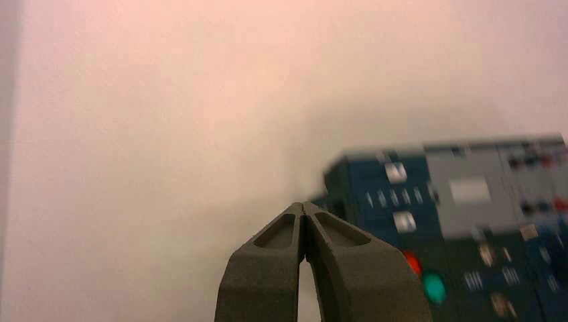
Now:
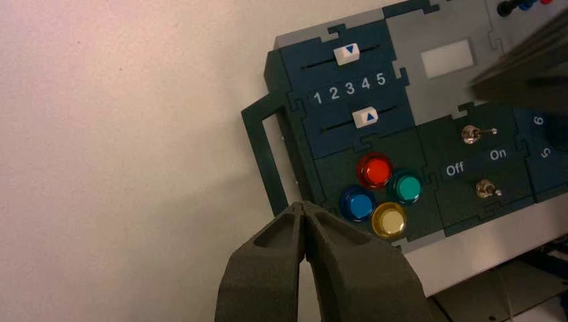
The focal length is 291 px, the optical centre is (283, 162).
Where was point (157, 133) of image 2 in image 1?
[229, 199]
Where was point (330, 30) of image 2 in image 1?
[384, 153]
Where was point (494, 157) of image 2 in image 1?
[508, 280]
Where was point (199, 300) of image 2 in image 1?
out of view
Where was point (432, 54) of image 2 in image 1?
[458, 185]
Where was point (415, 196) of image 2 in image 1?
[439, 297]
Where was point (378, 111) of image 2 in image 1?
[414, 216]
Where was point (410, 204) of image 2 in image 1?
[434, 304]
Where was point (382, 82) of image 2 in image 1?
[419, 198]
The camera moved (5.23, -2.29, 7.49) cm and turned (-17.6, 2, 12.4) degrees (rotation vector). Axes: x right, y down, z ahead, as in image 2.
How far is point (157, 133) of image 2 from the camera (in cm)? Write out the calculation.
In image 1: (229, 199)
Lens distortion: small
Corrected for the turn = (229, 199) rotated by (17.6, -2, -12.4) degrees = (218, 122)
Disparity in x = 218 - 157 = 61 px
Pixels from centre = 218 - 283 = -65 px
Depth = (focal length * move right - pixels from centre * move ahead) / disparity = (291 * 5.23 - (-65) * 7.49) / 61 = (1521.93 - (-486.85)) / 61 = 2008.78 / 61 = 32.9 cm
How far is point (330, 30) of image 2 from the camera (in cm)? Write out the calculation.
In image 1: (384, 153)
Lens distortion: small
Corrected for the turn = (384, 153) rotated by (17.6, -2, -12.4) degrees = (365, 39)
Disparity in x = 365 - 330 = 35 px
Pixels from centre = 365 - 283 = 82 px
Depth = (focal length * move right - pixels from centre * move ahead) / disparity = (291 * 5.23 - 82 * 7.49) / 35 = (1521.93 - 614.18) / 35 = 907.75 / 35 = 25.9 cm
